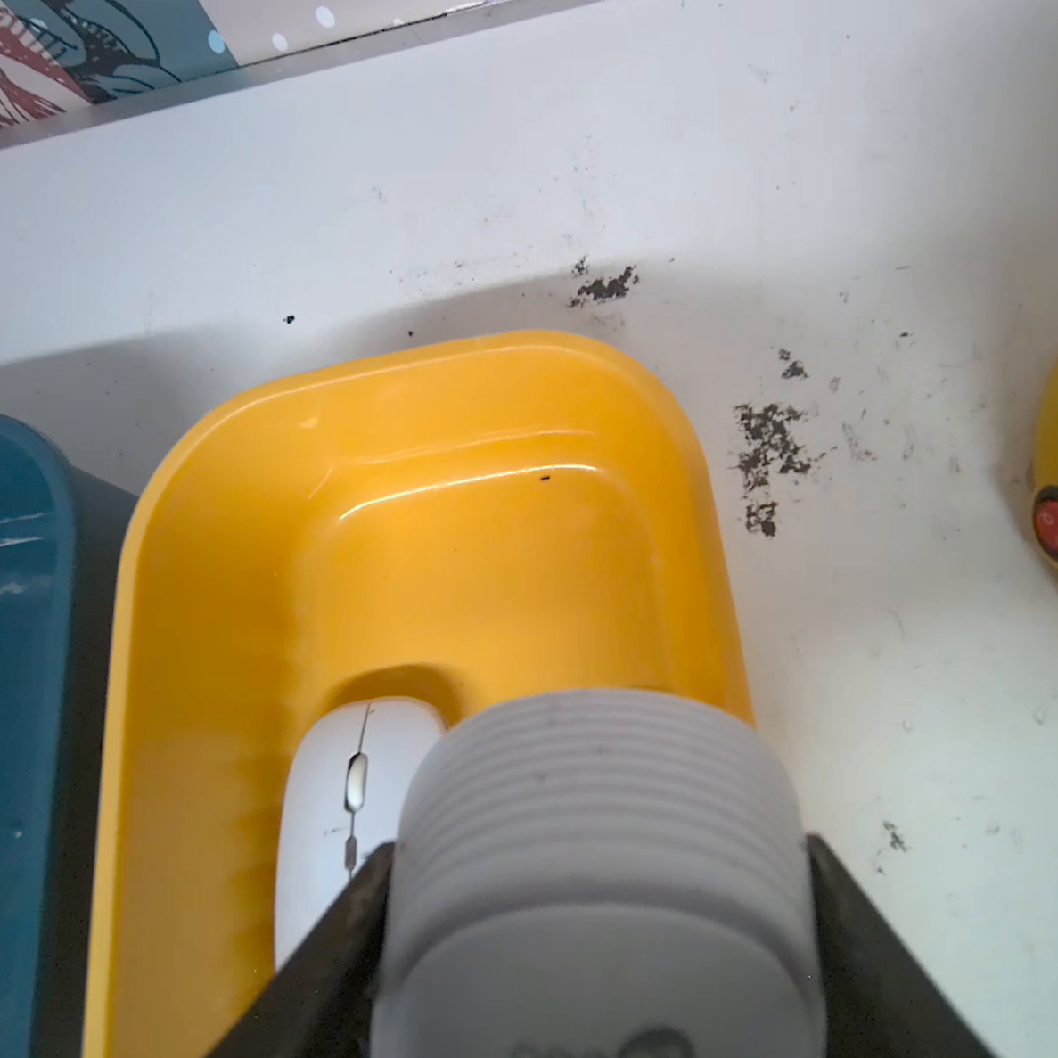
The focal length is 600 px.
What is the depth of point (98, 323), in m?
0.27
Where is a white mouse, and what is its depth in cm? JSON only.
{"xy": [368, 741], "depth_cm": 19.0}
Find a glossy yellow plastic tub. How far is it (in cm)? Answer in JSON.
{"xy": [434, 525], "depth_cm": 22.4}
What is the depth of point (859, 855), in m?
0.19
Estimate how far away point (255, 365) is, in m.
0.26
